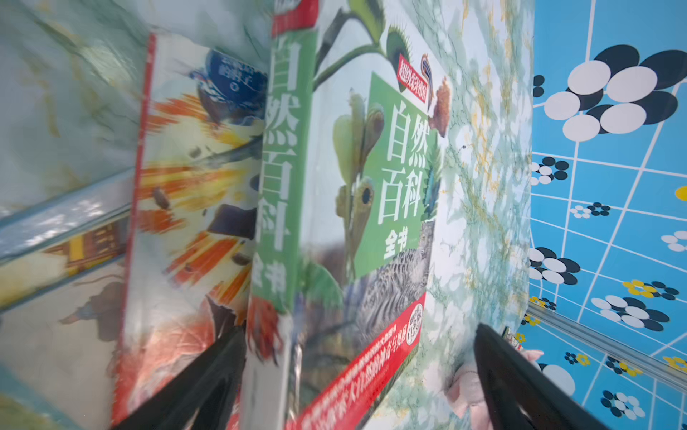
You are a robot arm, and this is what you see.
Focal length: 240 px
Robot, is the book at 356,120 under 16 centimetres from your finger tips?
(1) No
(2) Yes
2
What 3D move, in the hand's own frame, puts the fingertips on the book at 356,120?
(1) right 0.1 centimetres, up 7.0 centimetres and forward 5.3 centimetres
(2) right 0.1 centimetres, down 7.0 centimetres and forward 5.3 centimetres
1
